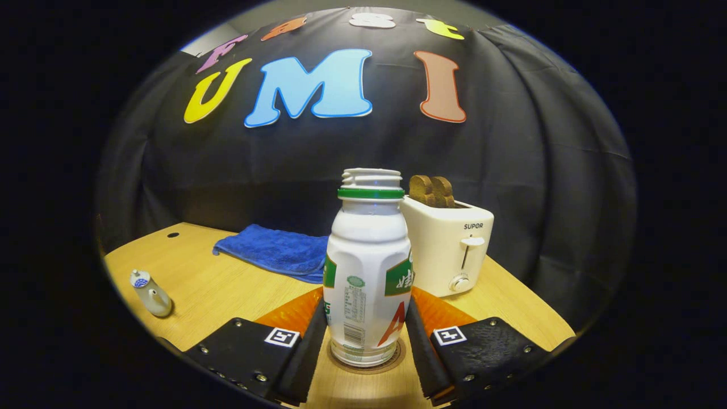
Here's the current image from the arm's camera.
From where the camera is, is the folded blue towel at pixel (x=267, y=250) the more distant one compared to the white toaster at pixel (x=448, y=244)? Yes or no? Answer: Yes
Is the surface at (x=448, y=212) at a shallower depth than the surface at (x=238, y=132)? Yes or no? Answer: Yes
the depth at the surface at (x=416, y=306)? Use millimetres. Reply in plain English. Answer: The photo places the surface at (x=416, y=306) at a depth of 95 millimeters.
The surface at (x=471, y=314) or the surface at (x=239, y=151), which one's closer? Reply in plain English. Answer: Weighing the surface at (x=239, y=151) against the surface at (x=471, y=314) for camera distance, the nearer is the surface at (x=471, y=314).
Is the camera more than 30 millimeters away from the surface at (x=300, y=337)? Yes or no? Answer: Yes
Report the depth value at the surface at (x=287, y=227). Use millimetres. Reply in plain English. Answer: The depth at the surface at (x=287, y=227) is 468 millimeters.
